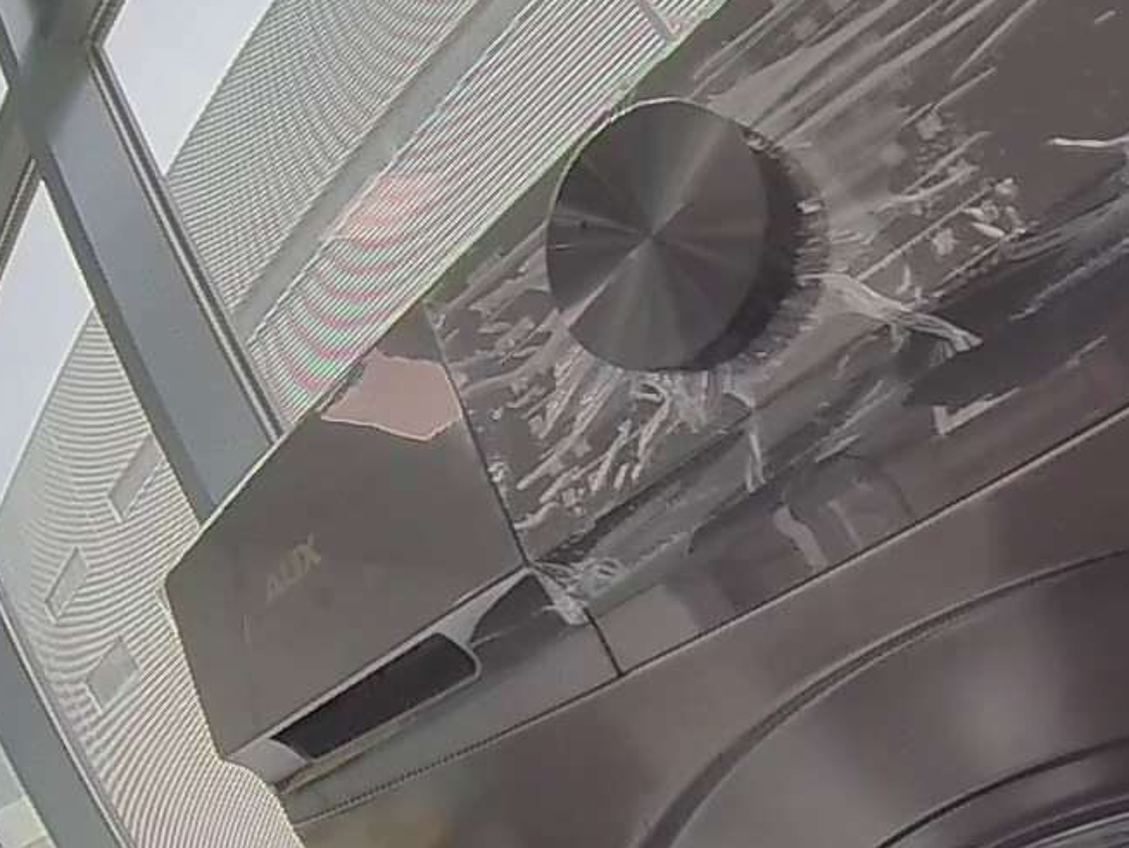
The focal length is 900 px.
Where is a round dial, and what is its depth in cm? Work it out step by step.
Location: (679, 218)
Opposite edges: (592, 351), (749, 131)
Span in the image = √((749 − 592)² + (351 − 131)²) = 270 px
Actual span ≈ 5.9 cm
Depth = focal length × actual span ÷ span in the image = 900 × 5.9 ÷ 270 = 19.7 cm
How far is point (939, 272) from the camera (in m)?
0.168
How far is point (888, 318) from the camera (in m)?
0.175
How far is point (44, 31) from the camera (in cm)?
133.3
